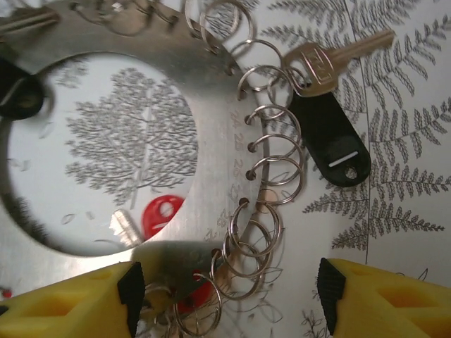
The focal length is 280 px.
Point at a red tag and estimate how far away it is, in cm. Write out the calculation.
Location: (161, 215)
Opposite edges: (142, 228), (176, 195)
Size in pixels = √((176 − 142)² + (228 − 195)²) = 47 px
True size ≈ 2.0 cm
Distance = focal length × true size ÷ size in pixels = 280 × 2.0 ÷ 47 = 11.9 cm
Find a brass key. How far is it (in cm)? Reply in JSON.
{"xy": [331, 58], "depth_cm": 12.2}
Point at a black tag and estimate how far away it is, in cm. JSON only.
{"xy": [331, 137], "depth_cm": 11.9}
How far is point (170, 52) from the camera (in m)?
0.122
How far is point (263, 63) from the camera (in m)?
0.122
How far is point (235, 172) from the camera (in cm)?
11.9
